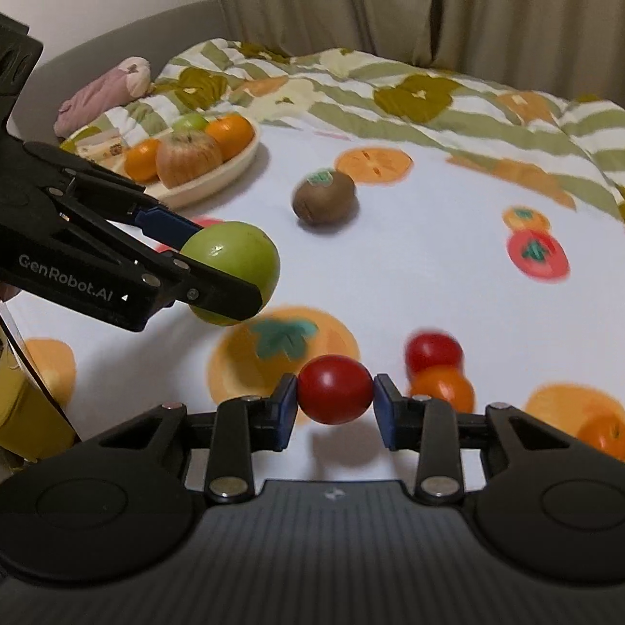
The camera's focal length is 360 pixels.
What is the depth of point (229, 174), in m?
0.348
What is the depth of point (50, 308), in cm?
27.8
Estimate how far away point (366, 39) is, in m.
1.192
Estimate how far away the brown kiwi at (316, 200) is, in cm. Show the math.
Actual size ≈ 5.6 cm
Opposite edges: (291, 204), (356, 195)
Apparent size = √((356 − 291)² + (204 − 195)²) = 66 px
Depth = focal length × actual size / apparent size = 360 × 5.6 / 66 = 30.5 cm
